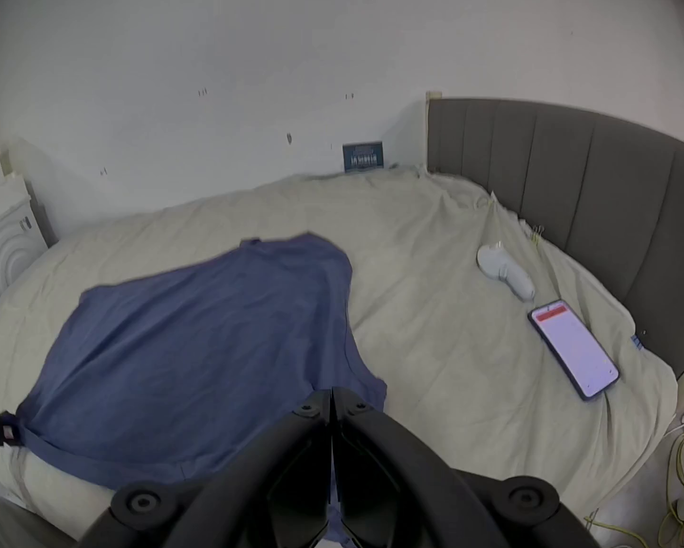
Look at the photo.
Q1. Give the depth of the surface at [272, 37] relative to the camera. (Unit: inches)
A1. Roughly 30.9 in from the viewpoint.

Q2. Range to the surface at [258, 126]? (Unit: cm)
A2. 98.9 cm, roughly.

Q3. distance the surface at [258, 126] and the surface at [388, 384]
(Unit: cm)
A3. About 109.8 cm, straight-line.

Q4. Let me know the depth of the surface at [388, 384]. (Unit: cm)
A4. It's about 29.6 cm away.

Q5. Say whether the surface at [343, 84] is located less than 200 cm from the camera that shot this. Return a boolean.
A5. true

